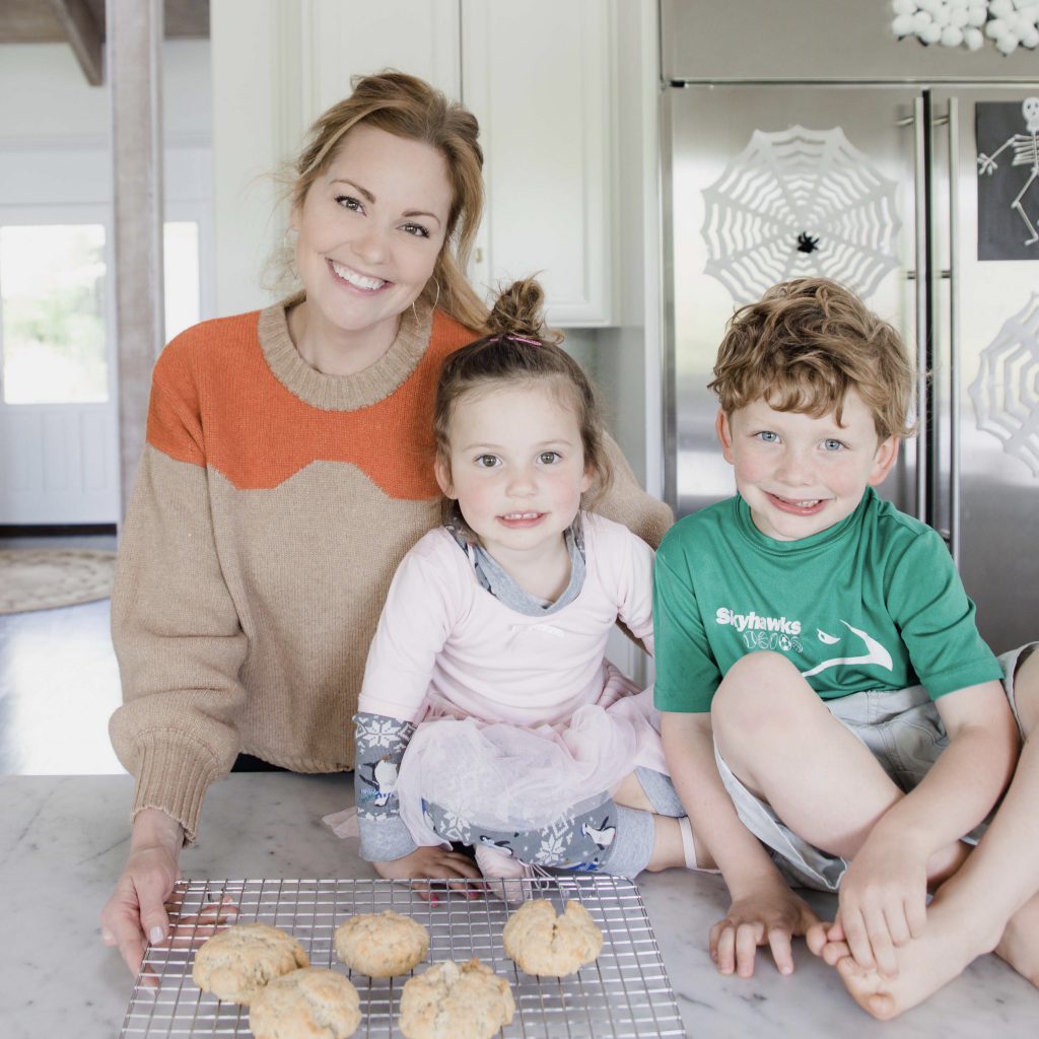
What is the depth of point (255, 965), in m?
0.855
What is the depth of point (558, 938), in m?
0.888
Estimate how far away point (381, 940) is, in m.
0.896
